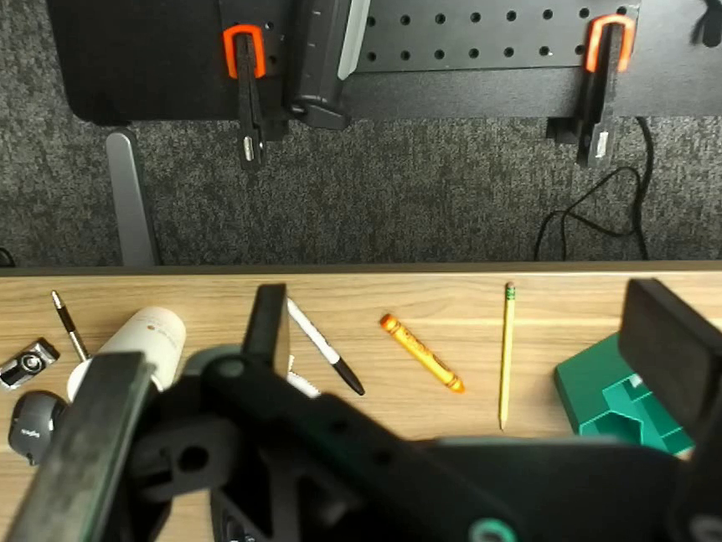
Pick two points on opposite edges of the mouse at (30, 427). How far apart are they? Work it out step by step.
Real size ≈ 7.4 cm
Endpoints: (19, 454), (46, 391)
Size in pixels = √((46 − 19)² + (454 − 391)²) = 69 px
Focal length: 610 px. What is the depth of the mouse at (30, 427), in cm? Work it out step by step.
Distance from the camera = focal length × real size ÷ size in pixels = 610 × 7.4 ÷ 69 = 65.4 cm
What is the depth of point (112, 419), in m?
0.100
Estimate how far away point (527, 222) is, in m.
1.339
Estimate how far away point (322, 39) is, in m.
0.432
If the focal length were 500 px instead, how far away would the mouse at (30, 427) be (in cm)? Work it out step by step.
Distance from the camera = focal length × real size ÷ size in pixels = 500 × 7.4 ÷ 69 = 53.6 cm
